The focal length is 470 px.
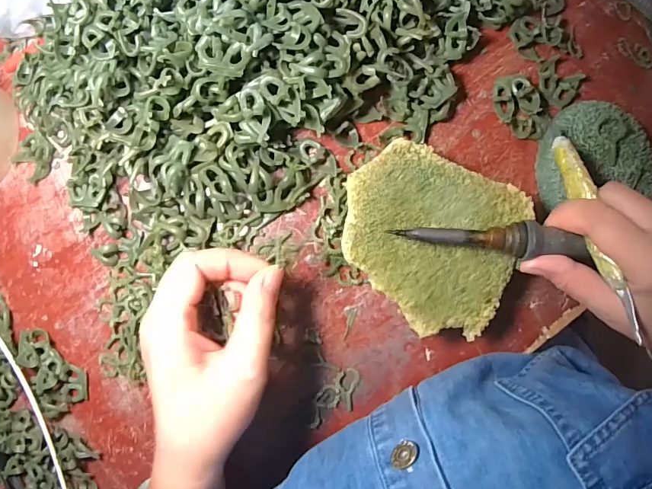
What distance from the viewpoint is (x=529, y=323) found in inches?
12.55

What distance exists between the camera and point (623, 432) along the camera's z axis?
188mm

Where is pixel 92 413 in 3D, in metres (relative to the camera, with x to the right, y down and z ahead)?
(-0.174, 0.133, 0.309)

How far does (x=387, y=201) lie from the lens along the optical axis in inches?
10.67

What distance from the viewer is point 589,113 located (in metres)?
0.293

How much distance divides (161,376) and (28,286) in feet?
0.551

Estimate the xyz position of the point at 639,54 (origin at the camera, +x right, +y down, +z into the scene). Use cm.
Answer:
(27.2, -15.4, 31.1)

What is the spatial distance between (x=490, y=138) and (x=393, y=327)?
0.149 meters

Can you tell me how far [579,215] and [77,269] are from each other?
1.088 ft

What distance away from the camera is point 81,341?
30.8 centimetres

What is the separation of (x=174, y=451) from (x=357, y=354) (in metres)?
0.139

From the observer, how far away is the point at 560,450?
196mm

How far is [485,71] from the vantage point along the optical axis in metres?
0.313

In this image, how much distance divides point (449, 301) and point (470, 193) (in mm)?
65

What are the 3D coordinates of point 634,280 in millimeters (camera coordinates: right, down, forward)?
(167, 23, 213)

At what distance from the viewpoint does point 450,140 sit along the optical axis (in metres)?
0.313

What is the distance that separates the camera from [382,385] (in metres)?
0.313
